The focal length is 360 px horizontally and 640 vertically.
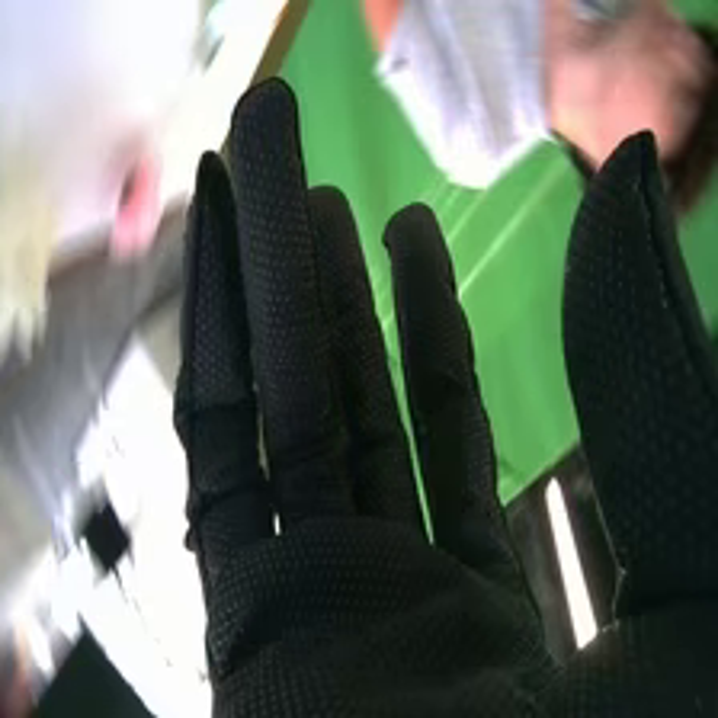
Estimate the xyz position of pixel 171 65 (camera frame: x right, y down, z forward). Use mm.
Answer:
(-131, -112, 247)

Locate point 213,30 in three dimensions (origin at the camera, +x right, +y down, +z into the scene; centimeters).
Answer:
(-11.1, -13.7, 26.8)

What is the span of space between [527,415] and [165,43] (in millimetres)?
1388

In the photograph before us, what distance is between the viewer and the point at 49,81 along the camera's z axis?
0.183 metres

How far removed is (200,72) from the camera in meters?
0.281

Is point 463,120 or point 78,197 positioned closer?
point 78,197

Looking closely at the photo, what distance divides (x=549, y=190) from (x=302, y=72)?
0.846 meters

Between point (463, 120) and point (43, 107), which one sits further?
point (463, 120)

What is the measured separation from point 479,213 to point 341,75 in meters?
0.531

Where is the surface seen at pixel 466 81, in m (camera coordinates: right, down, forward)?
(0.184, -0.274, 0.639)

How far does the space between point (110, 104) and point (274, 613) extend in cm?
23.3

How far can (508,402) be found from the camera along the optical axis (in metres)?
1.390

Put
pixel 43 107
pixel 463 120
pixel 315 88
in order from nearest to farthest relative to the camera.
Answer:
pixel 43 107, pixel 463 120, pixel 315 88

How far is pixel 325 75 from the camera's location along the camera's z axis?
1.202m

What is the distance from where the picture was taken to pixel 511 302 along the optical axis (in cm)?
130.0

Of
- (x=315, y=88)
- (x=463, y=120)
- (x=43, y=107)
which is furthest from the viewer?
(x=315, y=88)

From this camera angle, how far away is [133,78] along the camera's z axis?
22.5cm

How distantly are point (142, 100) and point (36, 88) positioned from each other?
2.70 inches

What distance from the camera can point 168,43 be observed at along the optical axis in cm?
23.3

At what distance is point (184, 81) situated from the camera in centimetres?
26.8

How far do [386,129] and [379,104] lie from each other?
1.96 inches

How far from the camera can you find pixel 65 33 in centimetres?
17.7
